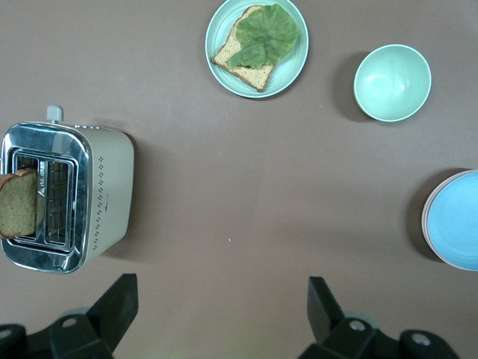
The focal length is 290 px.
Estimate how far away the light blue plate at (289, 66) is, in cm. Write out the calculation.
True size ≈ 19.8 cm
Edge pixels: (205, 48), (308, 48)
Size in pixels = 308 - 205 = 103 px
Distance = focal length * true size / size in pixels = 290 * 19.8 / 103 = 55.7 cm
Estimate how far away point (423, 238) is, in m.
0.603
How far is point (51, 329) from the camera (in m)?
0.102
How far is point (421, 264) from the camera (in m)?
0.611
